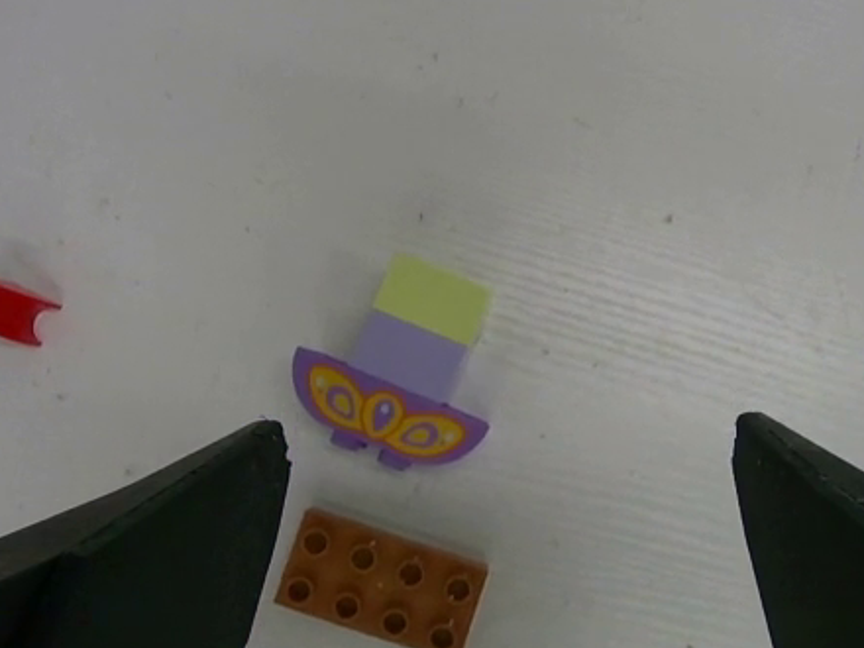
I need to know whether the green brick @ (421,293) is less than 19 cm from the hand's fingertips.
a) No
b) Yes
b

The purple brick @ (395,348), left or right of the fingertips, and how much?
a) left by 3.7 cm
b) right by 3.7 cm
a

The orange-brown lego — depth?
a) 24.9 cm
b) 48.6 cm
a

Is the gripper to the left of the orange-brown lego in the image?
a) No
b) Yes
a

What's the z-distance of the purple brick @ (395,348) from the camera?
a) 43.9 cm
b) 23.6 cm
b

